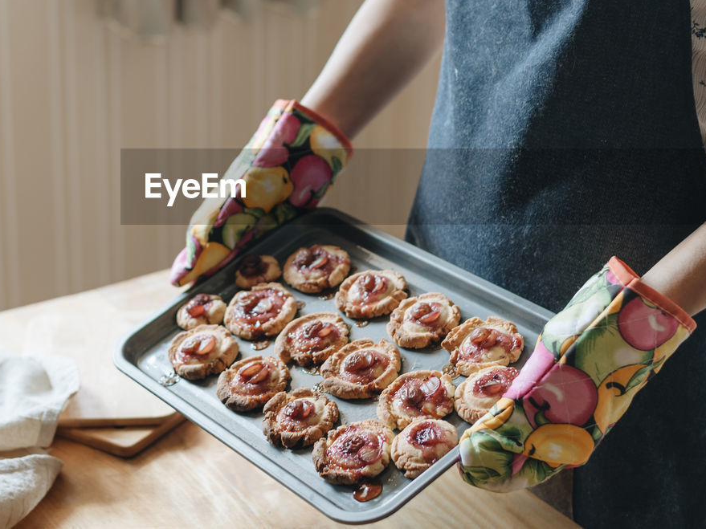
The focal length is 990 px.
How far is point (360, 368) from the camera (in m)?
0.931
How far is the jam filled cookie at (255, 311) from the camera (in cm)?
101.7
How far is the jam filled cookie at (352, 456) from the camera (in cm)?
83.3
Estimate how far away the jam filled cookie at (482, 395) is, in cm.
86.3
